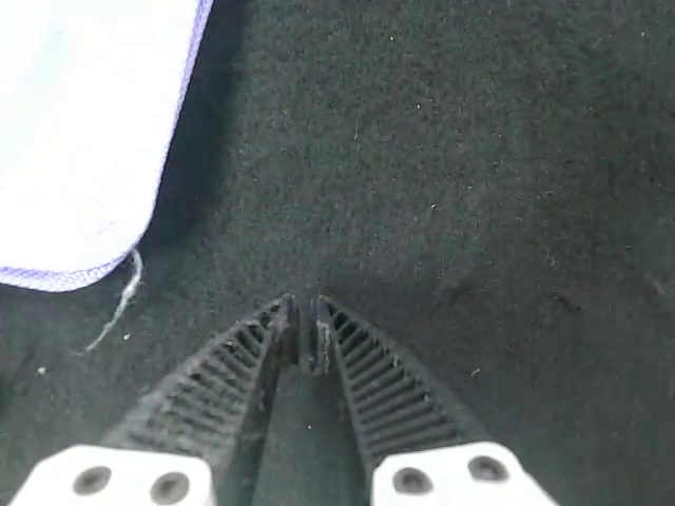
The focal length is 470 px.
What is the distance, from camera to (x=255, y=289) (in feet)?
0.487

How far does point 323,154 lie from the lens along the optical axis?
15.4cm

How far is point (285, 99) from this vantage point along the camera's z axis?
0.510ft

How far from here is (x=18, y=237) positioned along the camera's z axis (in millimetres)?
139

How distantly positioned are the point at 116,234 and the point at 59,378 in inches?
1.86

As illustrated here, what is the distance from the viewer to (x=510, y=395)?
14.7 centimetres

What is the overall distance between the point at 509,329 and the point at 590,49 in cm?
9.9

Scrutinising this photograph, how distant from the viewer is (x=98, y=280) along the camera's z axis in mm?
145

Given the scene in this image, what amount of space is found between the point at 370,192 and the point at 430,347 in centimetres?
5.2

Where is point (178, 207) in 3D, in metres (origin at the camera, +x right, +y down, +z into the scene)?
(-0.052, -0.015, 0.150)

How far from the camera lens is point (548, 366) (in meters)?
0.149

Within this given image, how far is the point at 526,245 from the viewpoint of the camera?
15.3 cm

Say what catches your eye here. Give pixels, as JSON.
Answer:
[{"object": "loose white thread", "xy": [124, 295]}]

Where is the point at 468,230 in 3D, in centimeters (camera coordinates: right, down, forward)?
(4.0, -0.7, 15.3)
